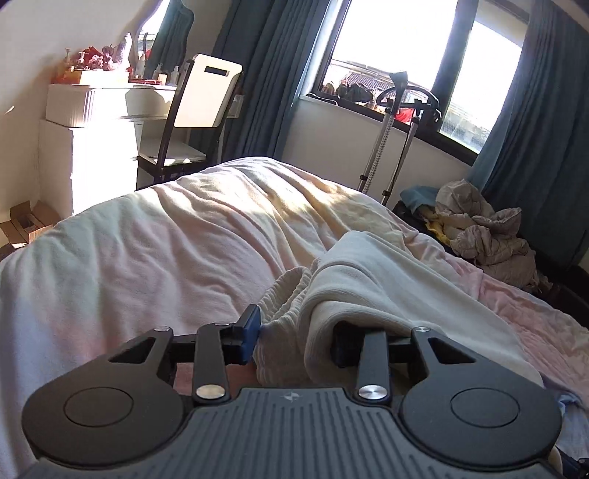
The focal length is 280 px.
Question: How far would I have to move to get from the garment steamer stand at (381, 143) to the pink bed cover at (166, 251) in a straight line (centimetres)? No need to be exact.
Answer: 124 centimetres

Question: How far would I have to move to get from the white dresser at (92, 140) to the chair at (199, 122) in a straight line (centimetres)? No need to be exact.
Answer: 54 centimetres

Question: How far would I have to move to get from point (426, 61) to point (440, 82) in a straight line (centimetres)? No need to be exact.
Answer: 18 centimetres

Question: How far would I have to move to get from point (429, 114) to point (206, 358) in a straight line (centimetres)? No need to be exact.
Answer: 190 centimetres

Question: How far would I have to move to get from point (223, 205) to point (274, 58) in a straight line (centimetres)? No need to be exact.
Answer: 158 centimetres

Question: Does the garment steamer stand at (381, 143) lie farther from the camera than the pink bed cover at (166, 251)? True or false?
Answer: True

